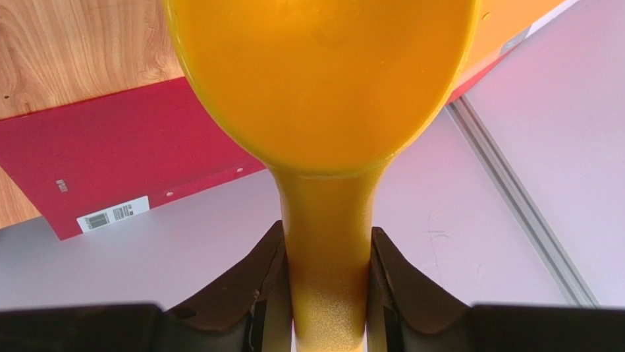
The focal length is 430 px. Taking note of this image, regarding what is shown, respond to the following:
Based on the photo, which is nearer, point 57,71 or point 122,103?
point 57,71

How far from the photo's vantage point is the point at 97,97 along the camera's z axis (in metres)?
0.29

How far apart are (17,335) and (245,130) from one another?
0.189 feet

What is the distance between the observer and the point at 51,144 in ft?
1.02

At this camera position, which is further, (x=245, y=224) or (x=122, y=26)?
(x=245, y=224)

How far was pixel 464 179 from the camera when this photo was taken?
0.72 meters

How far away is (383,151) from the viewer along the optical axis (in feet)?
0.29

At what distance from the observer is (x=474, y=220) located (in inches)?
27.16

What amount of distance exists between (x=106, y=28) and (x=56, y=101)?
0.07 meters

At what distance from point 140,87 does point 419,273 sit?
0.27 m

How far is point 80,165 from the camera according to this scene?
0.36 metres

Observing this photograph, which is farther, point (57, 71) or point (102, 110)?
point (102, 110)

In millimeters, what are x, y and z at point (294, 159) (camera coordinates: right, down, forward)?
(-4, -4, 89)

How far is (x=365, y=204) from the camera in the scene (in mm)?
99

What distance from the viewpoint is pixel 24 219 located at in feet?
1.31

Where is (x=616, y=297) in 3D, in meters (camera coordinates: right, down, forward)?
(0.496, 0.199, 0.666)

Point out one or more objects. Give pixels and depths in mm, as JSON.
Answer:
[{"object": "yellow scoop", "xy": [321, 45], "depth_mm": 80}]

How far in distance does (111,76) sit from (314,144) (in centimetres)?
23.6
